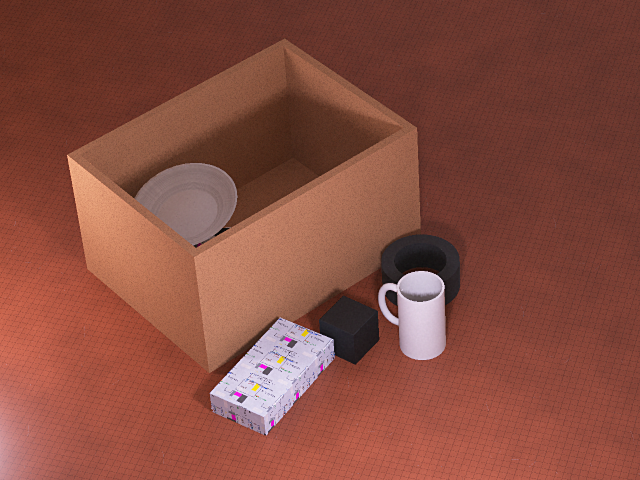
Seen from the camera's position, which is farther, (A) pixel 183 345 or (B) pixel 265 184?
(B) pixel 265 184

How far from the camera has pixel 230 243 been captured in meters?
2.856

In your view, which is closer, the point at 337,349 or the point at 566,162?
the point at 337,349

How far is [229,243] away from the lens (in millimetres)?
2854

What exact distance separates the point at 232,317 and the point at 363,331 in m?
0.184

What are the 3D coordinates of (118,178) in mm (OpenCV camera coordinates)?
(-294, -90, 3074)

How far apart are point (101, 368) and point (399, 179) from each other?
1.655ft

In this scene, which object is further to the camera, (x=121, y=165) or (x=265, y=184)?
(x=265, y=184)

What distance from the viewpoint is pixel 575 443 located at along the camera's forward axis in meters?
2.825

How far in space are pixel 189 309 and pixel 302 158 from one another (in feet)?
1.509

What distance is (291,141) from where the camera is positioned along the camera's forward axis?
3.288 meters

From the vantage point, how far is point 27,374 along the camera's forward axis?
117.51 inches

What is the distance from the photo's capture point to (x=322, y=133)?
10.493 ft

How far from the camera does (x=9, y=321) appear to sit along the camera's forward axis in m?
3.069

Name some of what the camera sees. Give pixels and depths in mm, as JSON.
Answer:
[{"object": "plate", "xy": [191, 199], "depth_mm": 3075}]

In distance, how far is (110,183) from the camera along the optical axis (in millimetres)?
2946

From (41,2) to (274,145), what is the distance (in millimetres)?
642

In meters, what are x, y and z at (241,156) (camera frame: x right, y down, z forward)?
(-0.120, -0.128, 3.228)
